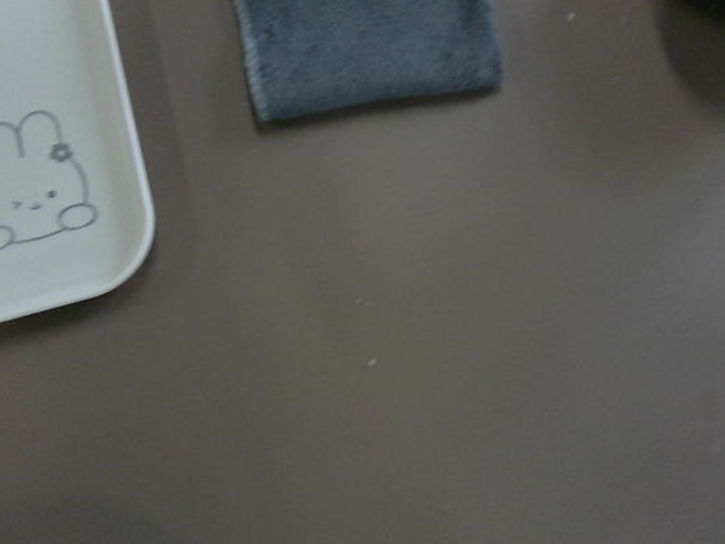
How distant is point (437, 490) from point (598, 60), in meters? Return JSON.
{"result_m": 0.213}
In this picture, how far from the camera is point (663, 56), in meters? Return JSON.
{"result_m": 0.294}
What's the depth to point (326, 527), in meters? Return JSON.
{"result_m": 0.277}
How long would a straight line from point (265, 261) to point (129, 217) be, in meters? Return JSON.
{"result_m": 0.068}
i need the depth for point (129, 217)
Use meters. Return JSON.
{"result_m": 0.290}
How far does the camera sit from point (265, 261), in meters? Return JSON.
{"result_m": 0.290}
